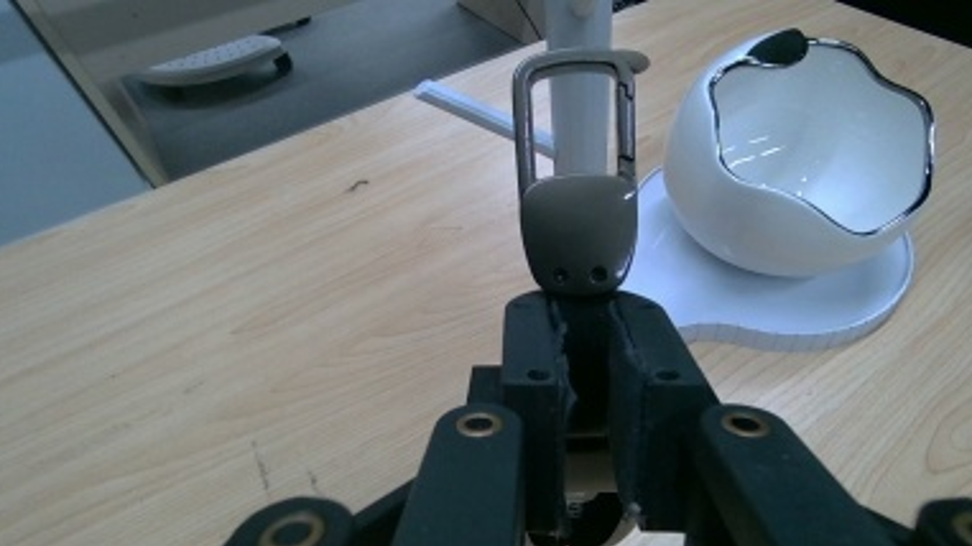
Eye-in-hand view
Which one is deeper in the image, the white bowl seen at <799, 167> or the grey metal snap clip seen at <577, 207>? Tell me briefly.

The white bowl is further away.

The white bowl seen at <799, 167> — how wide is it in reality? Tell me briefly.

Just about 12.4 cm.

